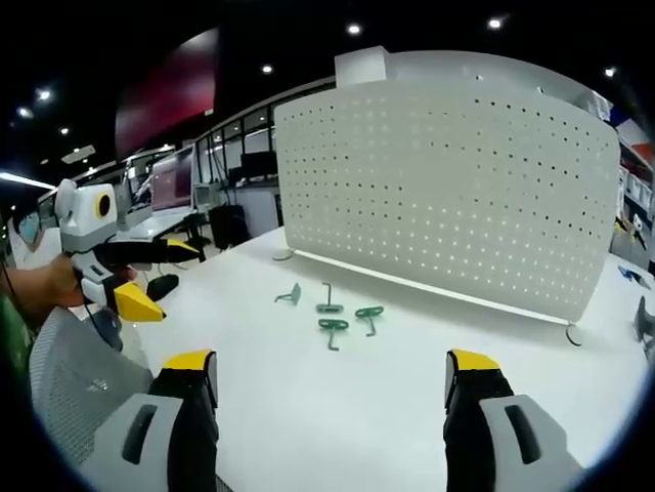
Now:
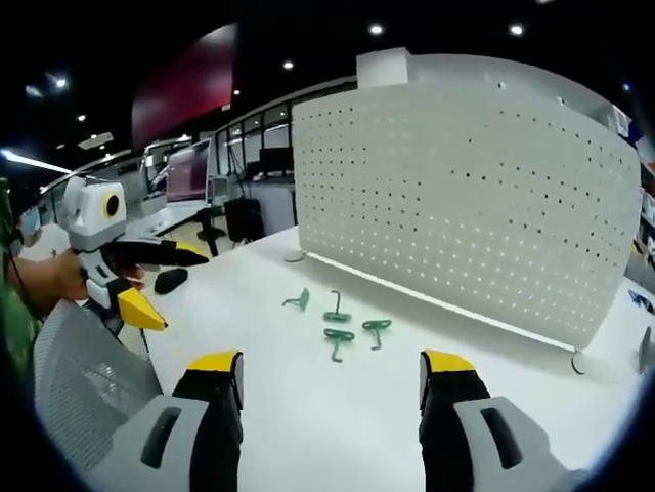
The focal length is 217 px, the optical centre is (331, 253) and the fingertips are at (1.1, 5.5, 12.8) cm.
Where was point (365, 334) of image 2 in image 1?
[358, 322]
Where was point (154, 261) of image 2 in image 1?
[146, 261]
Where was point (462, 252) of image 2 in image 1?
[446, 236]
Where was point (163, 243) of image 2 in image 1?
[154, 241]
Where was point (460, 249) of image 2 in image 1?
[444, 233]
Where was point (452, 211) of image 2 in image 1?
[435, 198]
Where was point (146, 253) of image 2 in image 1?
[138, 253]
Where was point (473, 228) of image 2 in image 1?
[455, 212]
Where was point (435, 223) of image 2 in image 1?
[418, 211]
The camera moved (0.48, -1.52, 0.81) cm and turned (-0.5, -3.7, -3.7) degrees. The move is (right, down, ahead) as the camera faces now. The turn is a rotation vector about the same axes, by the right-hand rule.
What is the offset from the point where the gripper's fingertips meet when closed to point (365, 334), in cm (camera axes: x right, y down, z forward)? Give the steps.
Match in image 1: (358, 322)
Lens distortion: too large to triangulate
Depth by eye ~ 30.3 cm
Right of the camera ~ 5.1 cm
Down from the camera ~ 12.0 cm
From the fingertips = (right, down, depth) - fingertips = (5.1, 12.0, 30.3) - (1.1, 5.5, 12.8) = (4.0, 6.5, 17.5) cm
Between the fingers? no
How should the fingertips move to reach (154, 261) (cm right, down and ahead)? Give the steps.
Match in image 1: (146, 261)
Lens distortion: too large to triangulate
Depth by eye ~ 20.0 cm
Right of the camera ~ -21.8 cm
Down from the camera ~ 1.0 cm
From the fingertips = (right, down, depth) - fingertips = (-21.8, 1.0, 20.0) - (1.1, 5.5, 12.8) = (-22.9, -4.5, 7.2) cm
Between the fingers? no
